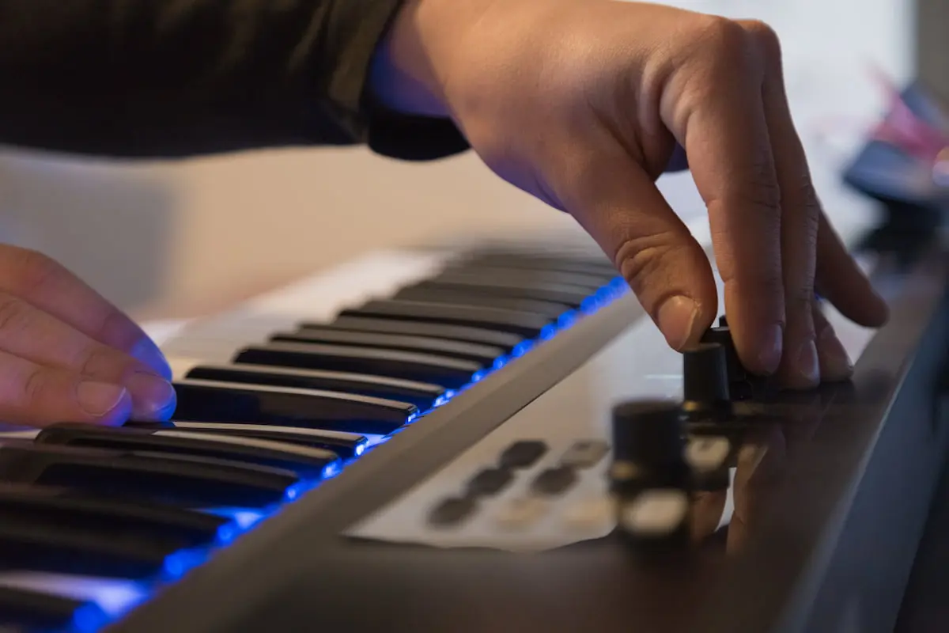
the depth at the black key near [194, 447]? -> The camera is 0.40 m from the black key near [194, 447].
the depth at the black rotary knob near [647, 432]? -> The camera is 0.37 m from the black rotary knob near [647, 432].
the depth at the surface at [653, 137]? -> The camera is 0.47 m from the surface at [653, 137].
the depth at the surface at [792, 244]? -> The camera is 0.45 m from the surface at [792, 244].
